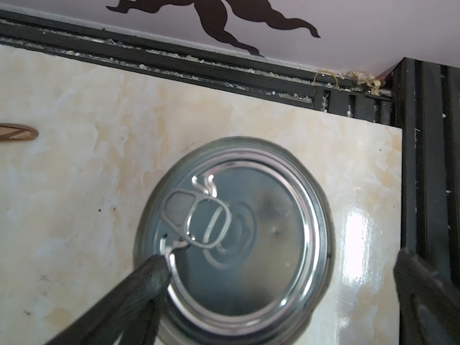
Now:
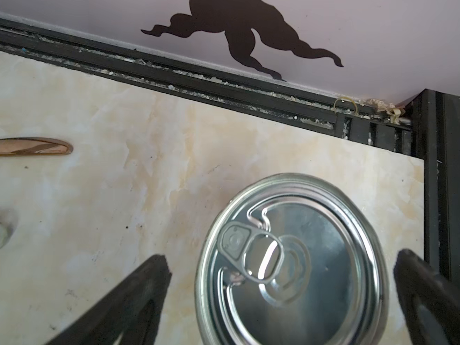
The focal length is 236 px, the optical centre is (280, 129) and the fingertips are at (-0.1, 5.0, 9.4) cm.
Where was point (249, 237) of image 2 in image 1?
[193, 202]
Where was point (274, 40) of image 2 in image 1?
[246, 11]
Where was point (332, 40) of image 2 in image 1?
[305, 8]
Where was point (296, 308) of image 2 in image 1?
[241, 270]
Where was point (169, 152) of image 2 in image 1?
[141, 133]
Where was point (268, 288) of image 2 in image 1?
[212, 252]
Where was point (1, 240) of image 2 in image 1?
out of view
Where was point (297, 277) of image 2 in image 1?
[242, 240]
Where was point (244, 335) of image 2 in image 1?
[187, 299]
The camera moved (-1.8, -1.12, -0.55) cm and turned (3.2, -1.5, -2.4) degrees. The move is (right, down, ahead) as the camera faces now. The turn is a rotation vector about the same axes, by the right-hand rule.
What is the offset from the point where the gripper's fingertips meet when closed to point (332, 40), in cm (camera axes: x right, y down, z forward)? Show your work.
In image 1: (305, 8)
Lens distortion: small
Without the rotation = (305, 8) rotated by (-3.2, 1.5, 2.4) degrees = (315, 25)
Parallax in x = 315 - 332 = -17 px
Pixels from centre = 315 - 280 = 35 px
Depth = (focal length * move right - pixels from centre * move ahead) / parallax = (236 * (-1.8) - 35 * (-0.55)) / (-17) = (-424.8 - (-19.25)) / (-17) = -405.55 / (-17) = 23.9 cm
Right of the camera ~ 5.3 cm
Down from the camera ~ -8.5 cm
From the fingertips = (right, down, depth) - fingertips = (5.3, -8.5, 23.9) - (-0.1, 5.0, 9.4) = (5.4, -13.5, 14.5) cm
Between the fingers? no
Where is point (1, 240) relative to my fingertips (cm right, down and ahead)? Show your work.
In image 1: out of view, so can't triangulate
Depth ~ 19.4 cm
Right of the camera ~ -23.0 cm
Down from the camera ~ 8.6 cm
From the fingertips = (right, down, depth) - fingertips = (-23.0, 8.6, 19.4) - (-0.1, 5.0, 9.4) = (-22.9, 3.6, 10.0) cm
Between the fingers? no
